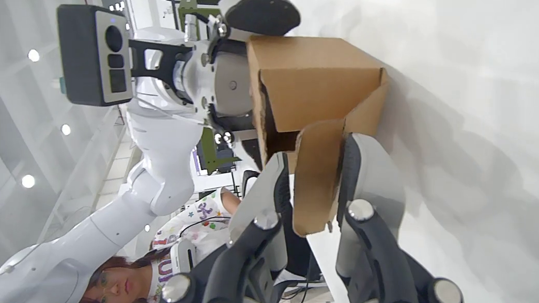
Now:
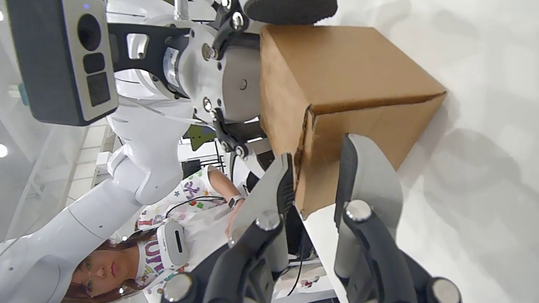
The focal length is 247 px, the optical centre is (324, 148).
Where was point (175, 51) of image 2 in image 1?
[182, 62]
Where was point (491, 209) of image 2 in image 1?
[432, 166]
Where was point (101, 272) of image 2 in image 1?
[115, 289]
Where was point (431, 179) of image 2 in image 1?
[390, 153]
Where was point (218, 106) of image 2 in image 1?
[211, 101]
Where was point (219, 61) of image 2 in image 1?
[212, 65]
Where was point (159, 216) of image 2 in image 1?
[174, 236]
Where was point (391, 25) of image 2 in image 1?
[350, 30]
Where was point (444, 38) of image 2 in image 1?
[384, 32]
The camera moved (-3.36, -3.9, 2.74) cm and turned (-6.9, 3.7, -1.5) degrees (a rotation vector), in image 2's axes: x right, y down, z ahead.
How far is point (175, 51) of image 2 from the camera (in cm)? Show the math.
In image 1: (182, 62)
Lens distortion: small
Without the rotation = (182, 62) rotated by (6.9, -3.7, 1.5) degrees = (154, 18)
Disparity in y = 18 - 51 = -33 px
Pixels from centre = 18 - 148 = -130 px
Depth = (focal length * move down - pixels from centre * move ahead) / disparity = (247 * (-3.9) - (-130) * 2.74) / (-33) = (-963.3 - (-356.2)) / (-33) = -607.1 / (-33) = 18.4 cm
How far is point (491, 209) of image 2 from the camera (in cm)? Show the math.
In image 1: (432, 166)
Lens distortion: too large to triangulate
Estimated depth ≈ 13.0 cm
